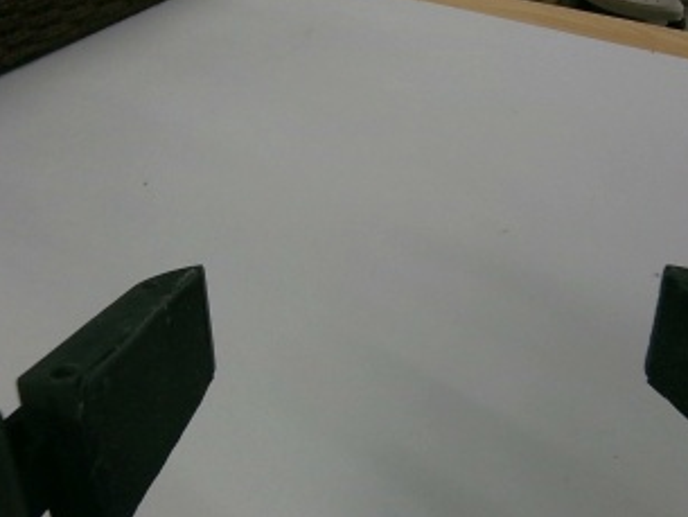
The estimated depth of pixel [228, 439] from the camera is 182 mm.
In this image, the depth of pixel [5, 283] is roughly 249 mm.
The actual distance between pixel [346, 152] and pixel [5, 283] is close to 184 mm.
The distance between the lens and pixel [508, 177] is 259 mm.
